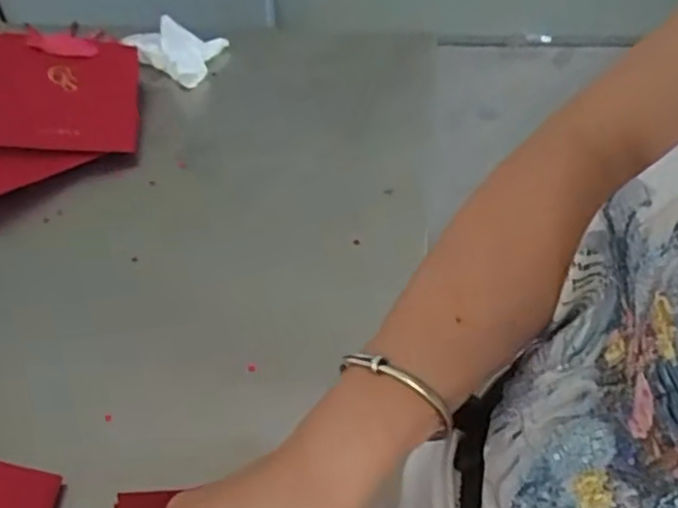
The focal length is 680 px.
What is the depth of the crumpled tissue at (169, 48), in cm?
70.7
